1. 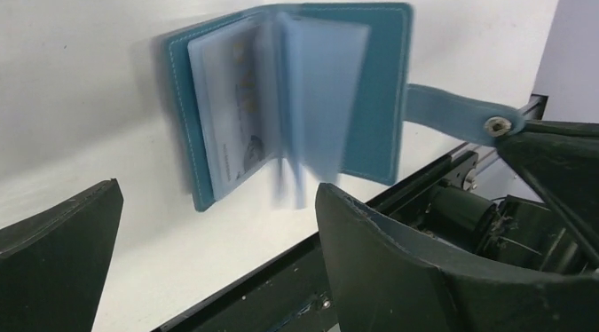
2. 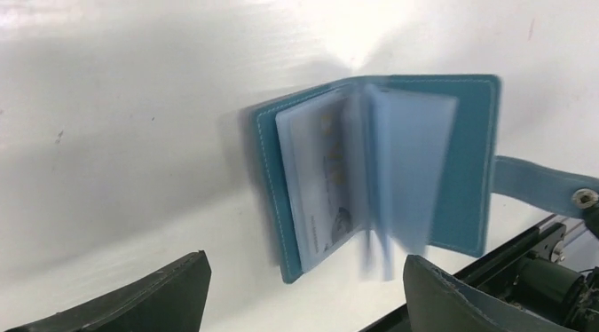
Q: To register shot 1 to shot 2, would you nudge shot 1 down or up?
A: Down.
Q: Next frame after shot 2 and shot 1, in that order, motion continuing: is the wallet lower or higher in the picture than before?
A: Higher.
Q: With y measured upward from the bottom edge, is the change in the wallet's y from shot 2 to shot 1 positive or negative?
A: Positive.
